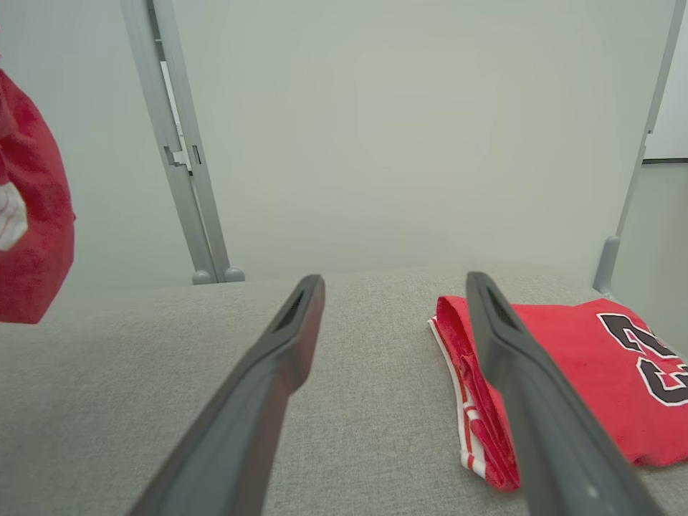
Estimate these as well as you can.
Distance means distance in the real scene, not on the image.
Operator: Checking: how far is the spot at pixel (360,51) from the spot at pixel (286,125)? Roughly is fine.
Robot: My estimate is 190 mm.
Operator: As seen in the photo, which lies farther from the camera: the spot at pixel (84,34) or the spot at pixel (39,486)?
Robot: The spot at pixel (84,34) is more distant.
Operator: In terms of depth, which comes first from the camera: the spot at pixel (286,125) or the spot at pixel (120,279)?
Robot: The spot at pixel (286,125), I think.
